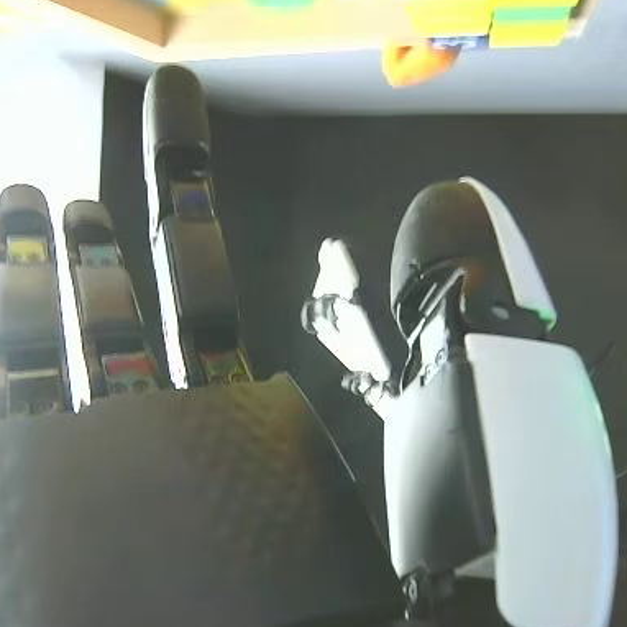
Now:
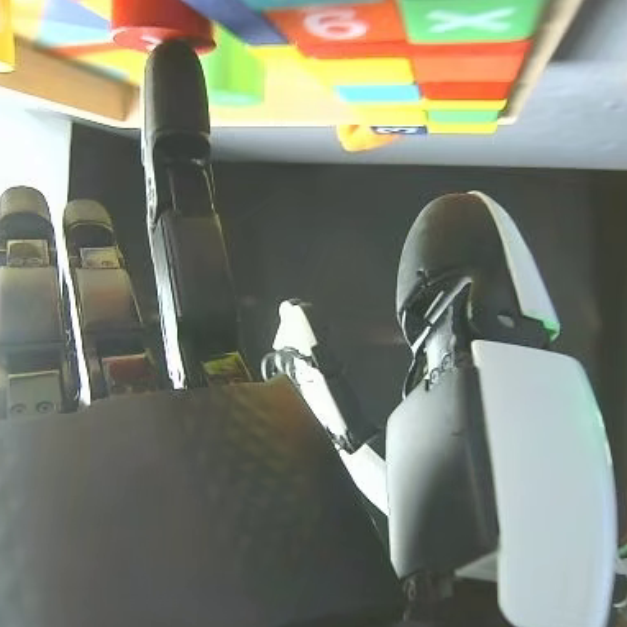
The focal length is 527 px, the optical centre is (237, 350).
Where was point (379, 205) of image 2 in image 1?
[420, 155]
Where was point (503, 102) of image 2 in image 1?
out of view
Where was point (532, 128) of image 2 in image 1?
[592, 54]
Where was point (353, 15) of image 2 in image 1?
out of view
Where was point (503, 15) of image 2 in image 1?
out of view
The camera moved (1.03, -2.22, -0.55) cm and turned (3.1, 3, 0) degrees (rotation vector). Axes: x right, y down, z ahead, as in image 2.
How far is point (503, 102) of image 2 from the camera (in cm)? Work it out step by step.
In image 1: out of view, so can't triangulate
Estimated depth: about 18.5 cm
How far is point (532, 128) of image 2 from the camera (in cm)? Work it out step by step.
In image 1: (592, 54)
Lens distortion: too large to triangulate
Estimated depth: about 40.2 cm
